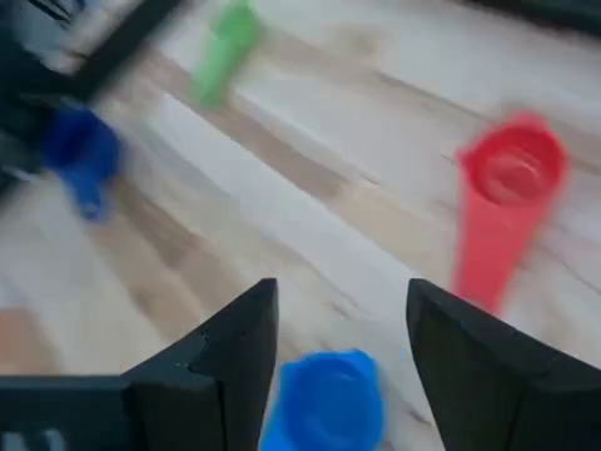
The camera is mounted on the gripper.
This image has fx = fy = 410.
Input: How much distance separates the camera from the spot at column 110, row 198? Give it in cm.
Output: about 44.5 cm
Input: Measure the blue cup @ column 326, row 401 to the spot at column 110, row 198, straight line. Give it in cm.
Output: about 32.1 cm
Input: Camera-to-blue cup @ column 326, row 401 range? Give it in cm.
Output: about 26.9 cm
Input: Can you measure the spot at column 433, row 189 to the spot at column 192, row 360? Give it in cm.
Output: about 27.5 cm
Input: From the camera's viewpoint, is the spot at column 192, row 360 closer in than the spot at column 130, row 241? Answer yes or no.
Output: yes
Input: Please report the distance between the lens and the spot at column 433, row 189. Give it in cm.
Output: about 30.7 cm
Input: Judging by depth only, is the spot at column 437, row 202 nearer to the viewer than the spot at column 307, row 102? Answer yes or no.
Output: yes
